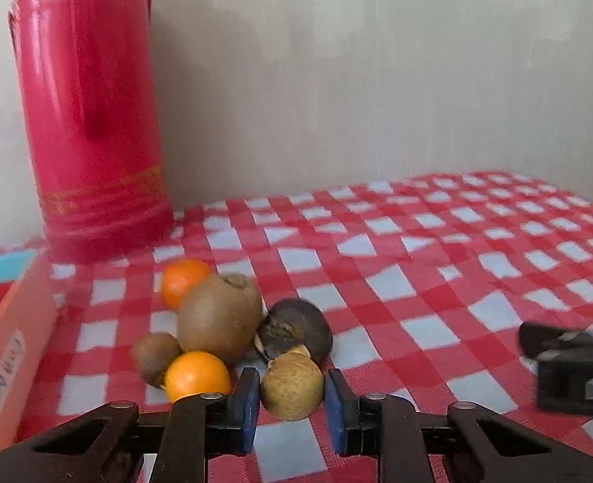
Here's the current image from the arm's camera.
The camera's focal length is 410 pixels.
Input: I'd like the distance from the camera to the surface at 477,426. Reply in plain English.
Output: 0.079 m or so.
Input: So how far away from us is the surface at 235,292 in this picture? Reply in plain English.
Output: The camera is 0.209 m from the surface at 235,292.
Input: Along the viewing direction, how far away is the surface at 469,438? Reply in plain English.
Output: It's 0.074 m away.
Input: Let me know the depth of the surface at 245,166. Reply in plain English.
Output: Roughly 0.528 m from the viewpoint.
